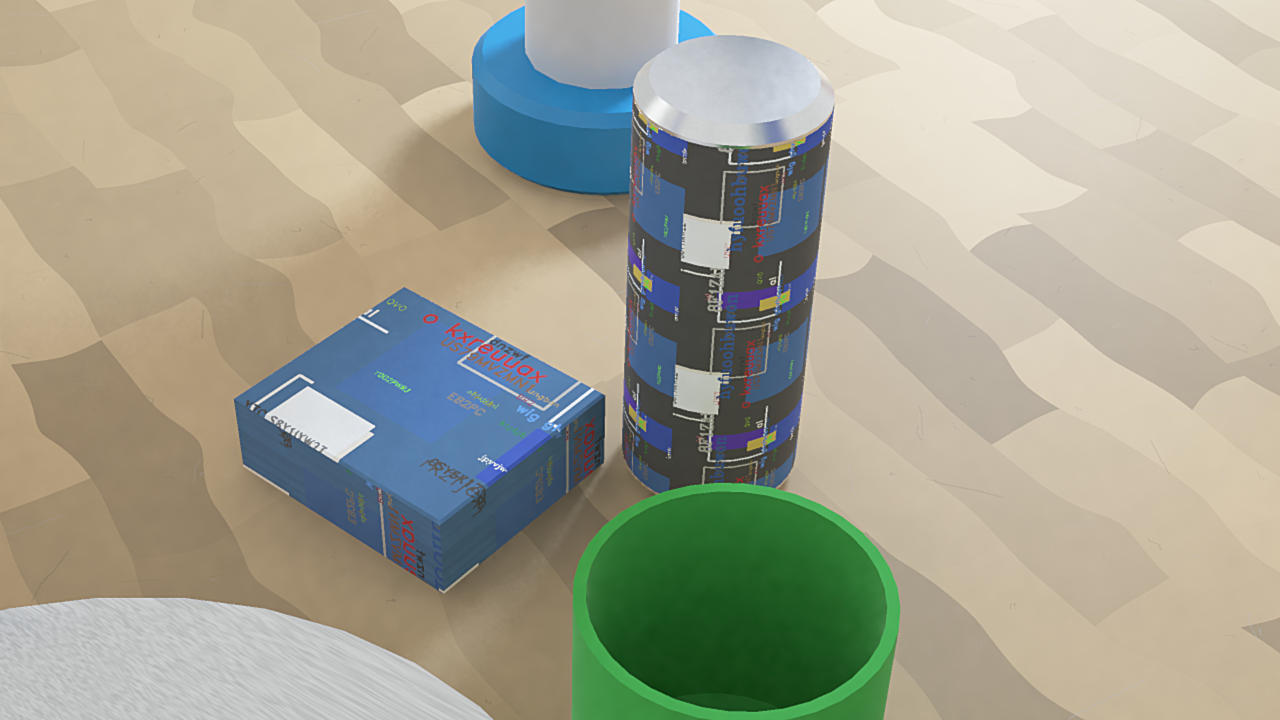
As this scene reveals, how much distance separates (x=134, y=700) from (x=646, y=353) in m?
0.165

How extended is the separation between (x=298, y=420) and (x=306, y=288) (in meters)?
0.105

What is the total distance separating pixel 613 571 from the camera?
445mm

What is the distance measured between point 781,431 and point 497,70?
209mm

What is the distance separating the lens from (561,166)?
0.670 metres

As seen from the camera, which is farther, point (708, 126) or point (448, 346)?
point (448, 346)

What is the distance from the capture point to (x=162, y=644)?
0.483 m

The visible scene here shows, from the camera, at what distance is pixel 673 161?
0.478 metres

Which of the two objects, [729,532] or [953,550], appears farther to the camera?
[953,550]

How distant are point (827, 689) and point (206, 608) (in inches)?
6.41

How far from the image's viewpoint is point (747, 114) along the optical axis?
0.473m

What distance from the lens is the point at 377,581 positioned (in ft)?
1.731

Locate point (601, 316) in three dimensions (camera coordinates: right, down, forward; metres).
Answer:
(-0.013, -0.015, 0.625)

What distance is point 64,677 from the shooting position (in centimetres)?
47.7

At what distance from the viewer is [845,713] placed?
0.403 metres

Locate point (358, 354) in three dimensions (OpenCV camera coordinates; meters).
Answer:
(-0.085, -0.002, 0.561)

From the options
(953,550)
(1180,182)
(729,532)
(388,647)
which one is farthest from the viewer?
(1180,182)

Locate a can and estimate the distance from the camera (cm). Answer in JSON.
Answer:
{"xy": [721, 259], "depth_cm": 49.2}
